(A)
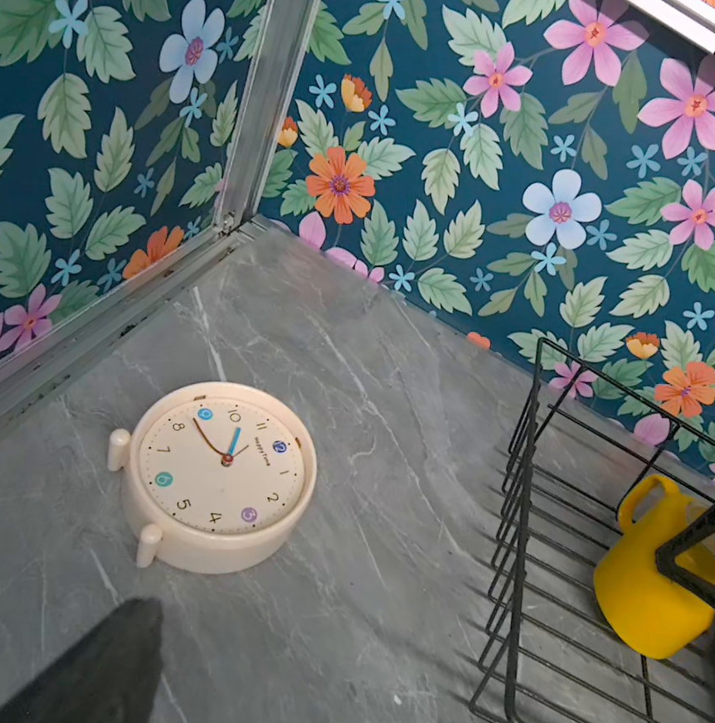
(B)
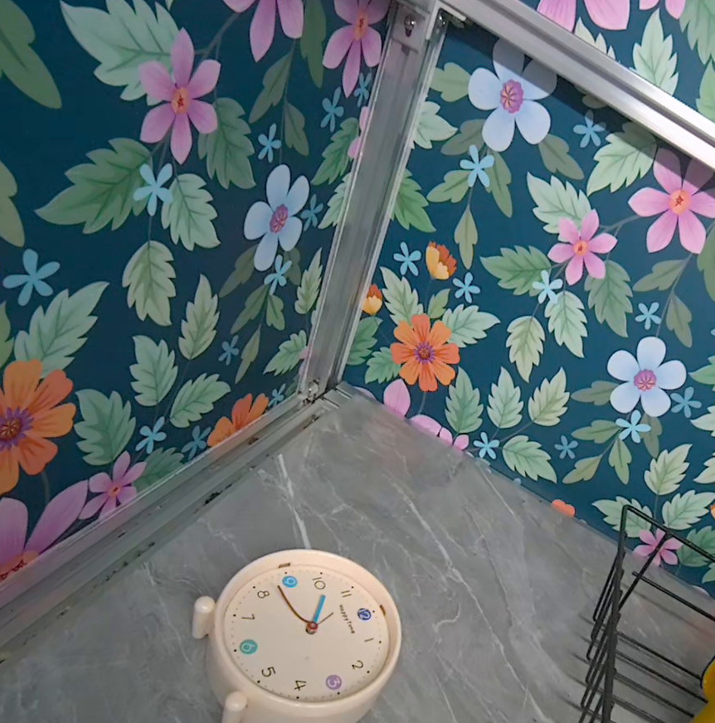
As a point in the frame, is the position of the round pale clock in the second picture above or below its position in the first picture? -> Below
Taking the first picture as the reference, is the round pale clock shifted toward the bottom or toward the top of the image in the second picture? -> Toward the bottom
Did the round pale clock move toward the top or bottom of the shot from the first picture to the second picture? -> Bottom
